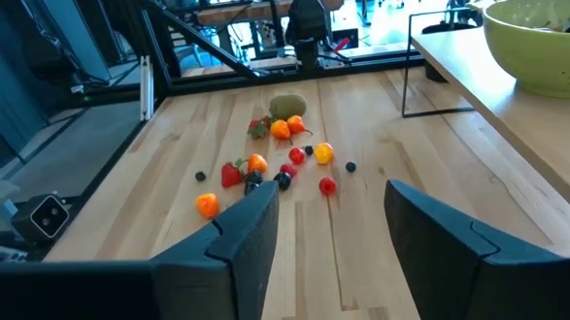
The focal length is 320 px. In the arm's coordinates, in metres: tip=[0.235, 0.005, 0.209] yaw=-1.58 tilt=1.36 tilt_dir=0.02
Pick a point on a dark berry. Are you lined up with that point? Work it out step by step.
Dark berry: at (285, 179)
Spot straight below the gripper: below the image
Gap right in the image: about -0.073 m
Gap up in the image: about 0.263 m
Image right, in the arm's axes = (cos(yaw), sin(yaw)) = (cos(-1.58), sin(-1.58)) = (-0.009, -1.000)
Image up, in the arm's axes = (-sin(yaw), cos(yaw)) = (1.000, -0.009)
Move = gap right * image right + gap up * image up = -0.073 * (-0.009, -1.000) + 0.263 * (1.000, -0.009) = (0.264, 0.071) m
Target = tip + move = (0.235, 0.005) + (0.264, 0.071) = (0.499, 0.076) m
Distance to move = sqrt(0.264^2 + 0.071^2) = 0.273 m
Lined up (within 0.02 m)? 0.273 >= 0.02, so no
